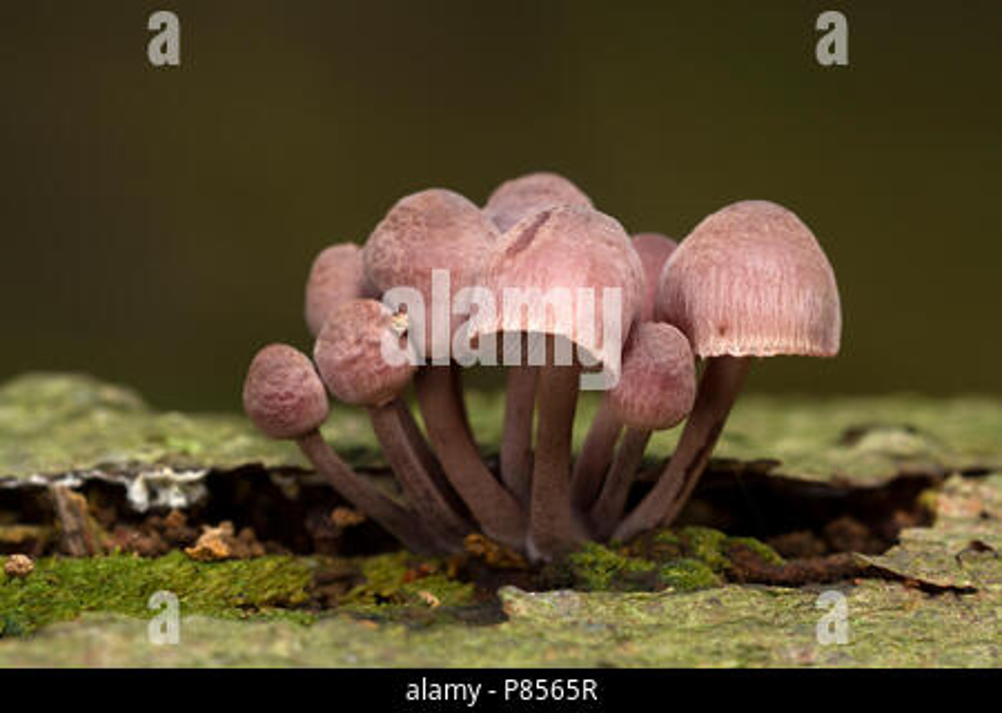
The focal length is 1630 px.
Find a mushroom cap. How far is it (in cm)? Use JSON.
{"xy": [751, 286], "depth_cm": 17.9}
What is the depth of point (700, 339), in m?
0.182
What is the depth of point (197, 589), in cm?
19.1
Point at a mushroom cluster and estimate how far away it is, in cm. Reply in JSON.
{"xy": [546, 353], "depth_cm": 18.4}
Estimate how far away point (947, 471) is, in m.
0.234
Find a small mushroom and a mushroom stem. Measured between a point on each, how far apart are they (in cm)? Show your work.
Small mushroom: pixel (437, 386), depth ~ 19.6 cm
Mushroom stem: pixel (555, 464), depth ~ 19.1 cm
Offset in the image plane ~ 1.7 cm
Depth offset = 19.6 - 19.1 = 0.5 cm
Straight-line distance = sqrt(offset in the image plane**2 + depth offset**2) = sqrt(1.7**2 + 0.5**2) = 1.8 cm
